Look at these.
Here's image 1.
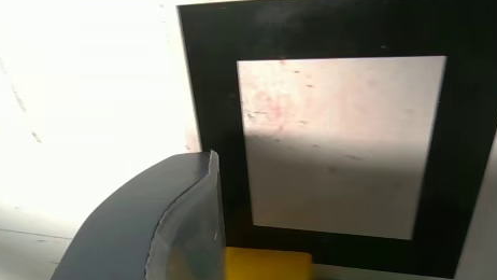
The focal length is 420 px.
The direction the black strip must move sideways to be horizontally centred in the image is left.
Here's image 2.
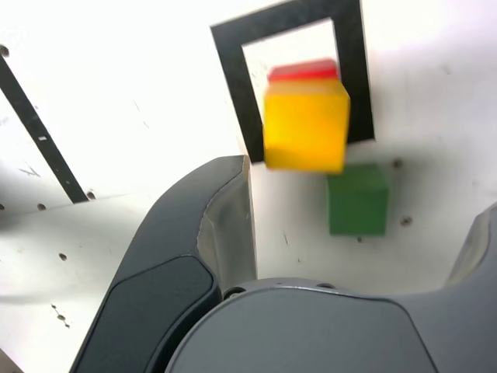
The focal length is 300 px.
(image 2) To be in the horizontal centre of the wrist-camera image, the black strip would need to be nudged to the right.
